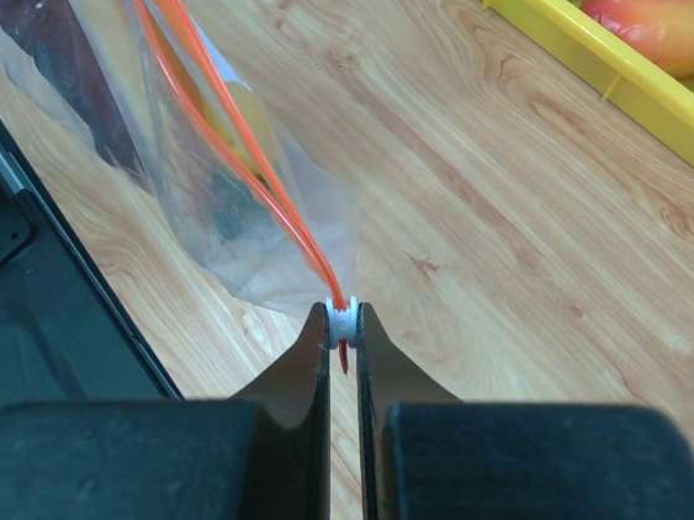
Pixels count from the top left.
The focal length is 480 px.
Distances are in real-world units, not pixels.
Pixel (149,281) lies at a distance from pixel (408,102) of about 0.257 metres.
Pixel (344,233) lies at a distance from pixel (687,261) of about 0.245 metres.
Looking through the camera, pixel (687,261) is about 0.329 metres away.
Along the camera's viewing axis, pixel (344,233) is 0.371 metres out.
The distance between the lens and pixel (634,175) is 0.348 metres.
